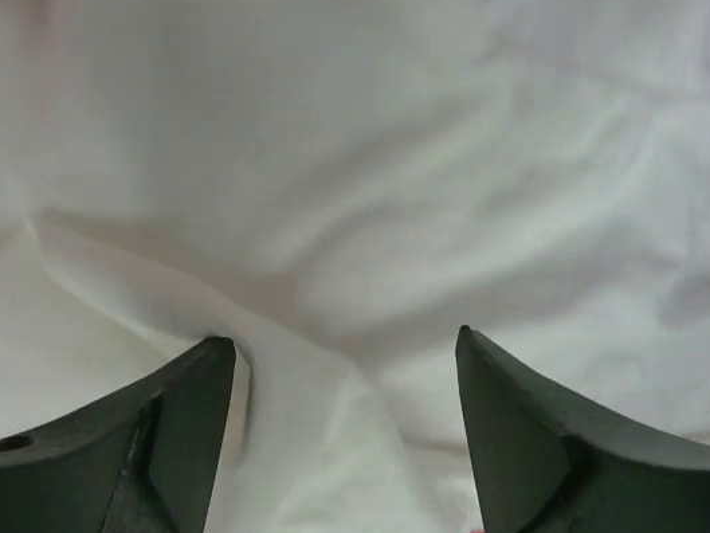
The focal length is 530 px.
Looking at the spot at column 393, row 333 and the spot at column 130, row 313, what sits nearer the lens is the spot at column 130, row 313.
The estimated depth of the spot at column 679, row 118 from the camera is 7.5 in.
The distance from the camera to the spot at column 561, row 475 is 2.9 in.
